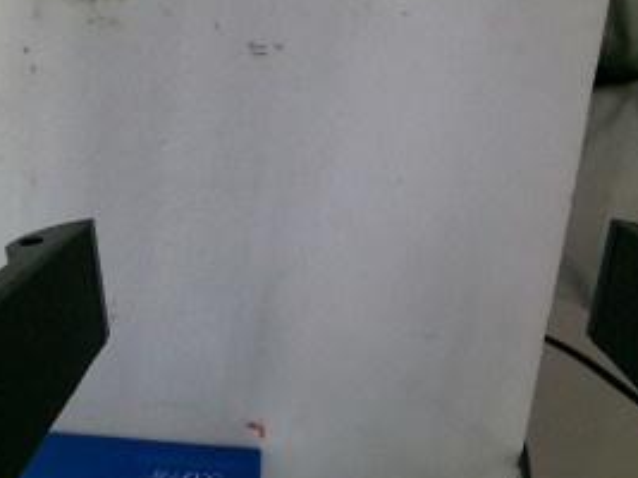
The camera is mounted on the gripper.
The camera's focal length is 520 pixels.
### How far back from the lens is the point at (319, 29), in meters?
0.233m

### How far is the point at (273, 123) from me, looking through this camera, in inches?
9.4in

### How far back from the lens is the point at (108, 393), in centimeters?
25.4cm

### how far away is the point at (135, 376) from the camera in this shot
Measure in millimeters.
254mm

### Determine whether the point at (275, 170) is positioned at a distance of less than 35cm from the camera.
yes

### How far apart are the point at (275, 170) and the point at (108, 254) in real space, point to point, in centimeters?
8.9cm

